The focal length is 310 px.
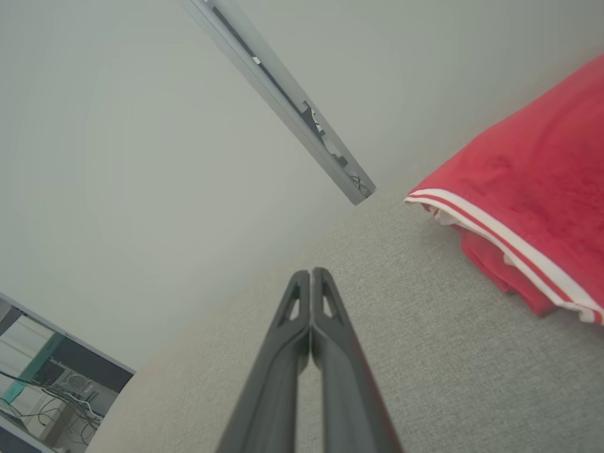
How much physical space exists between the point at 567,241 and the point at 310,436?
0.21 metres

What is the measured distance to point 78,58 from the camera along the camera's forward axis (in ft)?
1.53

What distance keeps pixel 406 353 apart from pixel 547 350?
8.4 cm

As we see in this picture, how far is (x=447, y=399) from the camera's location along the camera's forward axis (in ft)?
0.59

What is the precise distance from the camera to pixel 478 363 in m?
0.18

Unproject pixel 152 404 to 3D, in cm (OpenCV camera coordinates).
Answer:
(-23.4, 28.0, 48.3)

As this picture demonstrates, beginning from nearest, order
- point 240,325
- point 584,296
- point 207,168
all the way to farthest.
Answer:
point 584,296 → point 240,325 → point 207,168

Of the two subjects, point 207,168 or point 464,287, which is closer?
point 464,287

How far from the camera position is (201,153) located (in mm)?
552

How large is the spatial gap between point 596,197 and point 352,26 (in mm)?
416

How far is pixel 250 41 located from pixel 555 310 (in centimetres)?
49.3

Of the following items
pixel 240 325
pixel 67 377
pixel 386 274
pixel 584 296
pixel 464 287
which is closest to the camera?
pixel 584 296

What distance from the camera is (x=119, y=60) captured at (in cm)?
47.1

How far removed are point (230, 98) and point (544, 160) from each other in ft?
1.47

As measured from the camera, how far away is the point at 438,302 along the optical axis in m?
0.23

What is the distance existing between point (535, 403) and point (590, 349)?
38 mm

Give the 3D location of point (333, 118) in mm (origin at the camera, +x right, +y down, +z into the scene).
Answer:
(52, -183, 524)

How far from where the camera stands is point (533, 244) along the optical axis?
0.582ft

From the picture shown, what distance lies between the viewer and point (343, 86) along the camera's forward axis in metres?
0.50

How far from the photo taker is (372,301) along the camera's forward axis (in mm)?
279

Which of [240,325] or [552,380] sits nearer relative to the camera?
[552,380]

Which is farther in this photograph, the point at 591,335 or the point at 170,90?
the point at 170,90

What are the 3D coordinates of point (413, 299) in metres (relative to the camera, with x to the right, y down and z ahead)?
(0.089, 0.058, 0.247)
